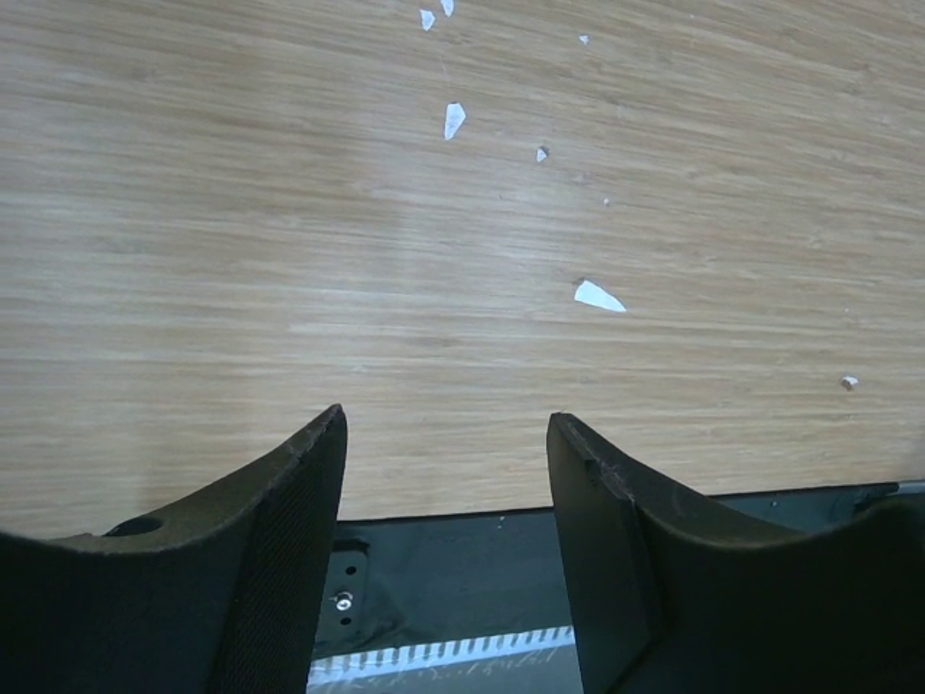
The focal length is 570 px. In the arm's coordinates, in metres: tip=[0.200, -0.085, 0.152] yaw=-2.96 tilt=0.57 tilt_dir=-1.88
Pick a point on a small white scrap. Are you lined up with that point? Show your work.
Small white scrap: at (588, 295)
Going straight down, the gripper lands at: (368, 282)
Error right in the image ≈ 0.121 m
Error up in the image ≈ -0.017 m
Image right, in the arm's axes = (cos(yaw), sin(yaw)) = (cos(-2.96), sin(-2.96)) = (-0.984, -0.181)
Image up, in the arm's axes = (-sin(yaw), cos(yaw)) = (0.181, -0.984)
Move = error right × image right + error up × image up = 0.121 × (-0.984, -0.181) + (-0.017) × (0.181, -0.984) = (-0.122, -0.005) m
New position = tip + move = (0.200, -0.085) + (-0.122, -0.005) = (0.078, -0.090) m
Distance to move = √((-0.122)² + (-0.005)²) = 0.122 m
Lined up (within 0.02 m)? 0.122 ≥ 0.02, so no
